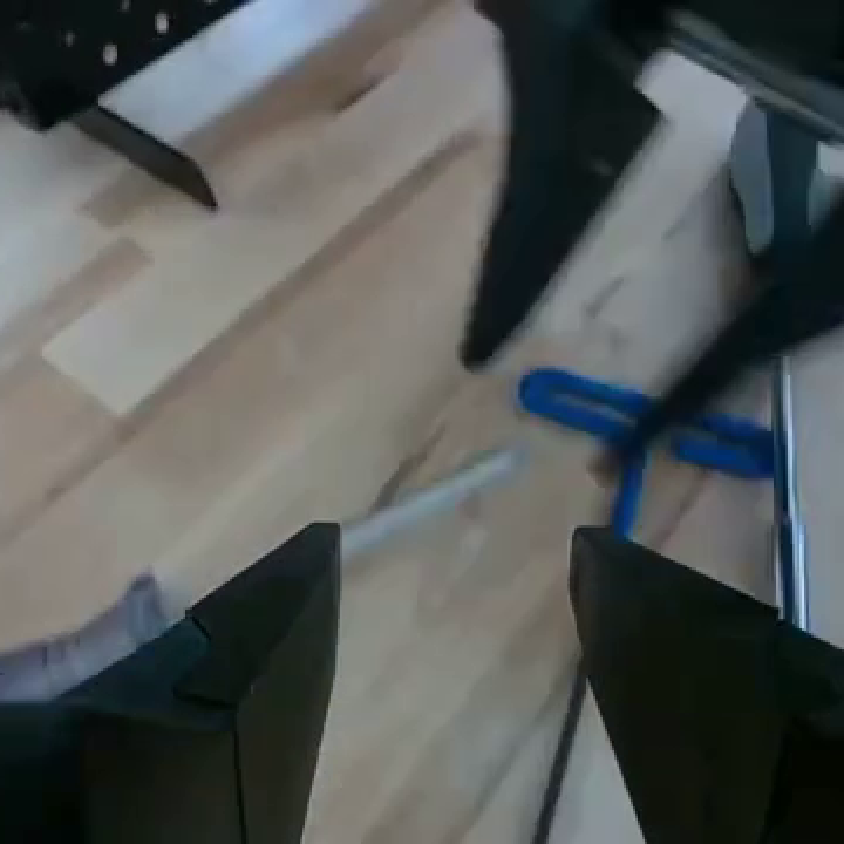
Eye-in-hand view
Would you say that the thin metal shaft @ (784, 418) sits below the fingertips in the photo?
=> No
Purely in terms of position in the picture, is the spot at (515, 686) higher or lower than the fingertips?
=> Lower
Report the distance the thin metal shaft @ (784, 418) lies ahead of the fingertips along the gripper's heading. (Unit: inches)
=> 5.0 in
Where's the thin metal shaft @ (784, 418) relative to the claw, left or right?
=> Right
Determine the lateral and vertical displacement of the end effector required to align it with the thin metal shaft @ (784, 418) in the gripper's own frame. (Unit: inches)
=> Right by 4.4 in, down by 0.8 in
